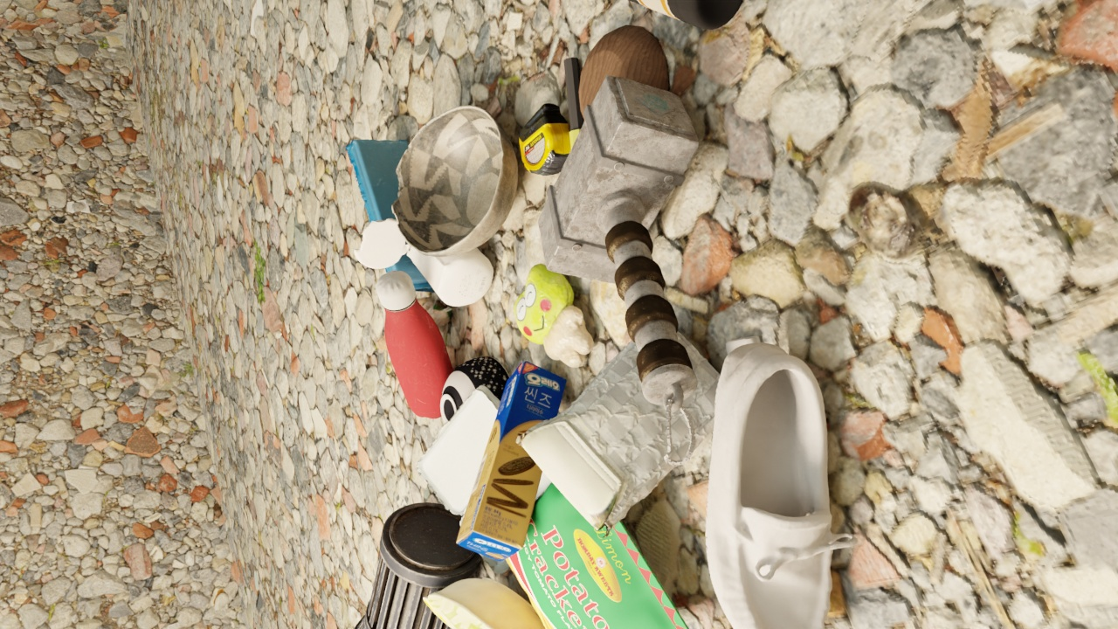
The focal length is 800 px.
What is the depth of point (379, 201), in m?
1.08
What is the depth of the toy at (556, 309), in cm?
87.0
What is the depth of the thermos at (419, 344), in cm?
102.9
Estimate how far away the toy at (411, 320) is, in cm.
110.8
